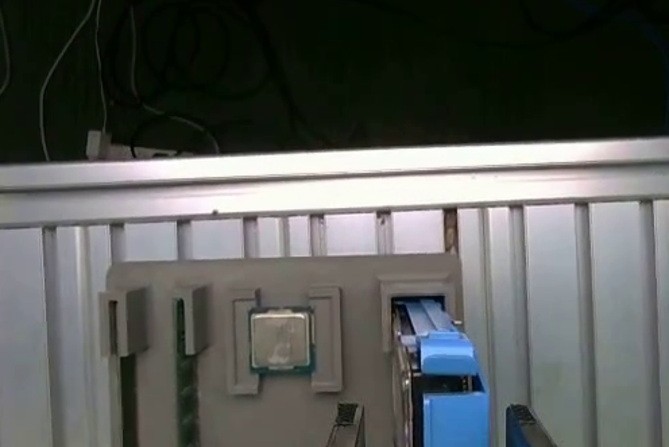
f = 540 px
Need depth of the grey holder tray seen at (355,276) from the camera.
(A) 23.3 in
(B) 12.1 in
B
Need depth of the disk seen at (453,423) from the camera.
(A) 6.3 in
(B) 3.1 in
A
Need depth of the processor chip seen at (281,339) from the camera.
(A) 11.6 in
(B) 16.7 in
A
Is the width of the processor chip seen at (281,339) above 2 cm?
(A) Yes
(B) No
A
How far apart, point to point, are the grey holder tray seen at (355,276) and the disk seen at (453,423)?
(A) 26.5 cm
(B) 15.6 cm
B
